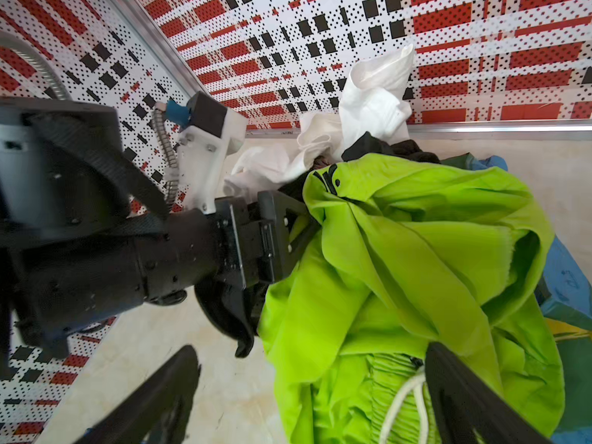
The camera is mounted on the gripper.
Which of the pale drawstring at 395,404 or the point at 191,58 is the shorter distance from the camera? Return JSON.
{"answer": "pale drawstring at 395,404"}
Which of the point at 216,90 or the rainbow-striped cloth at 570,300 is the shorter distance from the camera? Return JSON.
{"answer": "rainbow-striped cloth at 570,300"}
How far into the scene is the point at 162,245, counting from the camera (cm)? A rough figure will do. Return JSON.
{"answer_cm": 18}
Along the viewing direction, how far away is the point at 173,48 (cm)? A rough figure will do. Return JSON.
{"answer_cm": 56}
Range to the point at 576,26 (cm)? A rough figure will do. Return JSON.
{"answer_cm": 26}
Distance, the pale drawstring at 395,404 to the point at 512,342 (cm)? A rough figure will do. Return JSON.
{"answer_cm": 12}
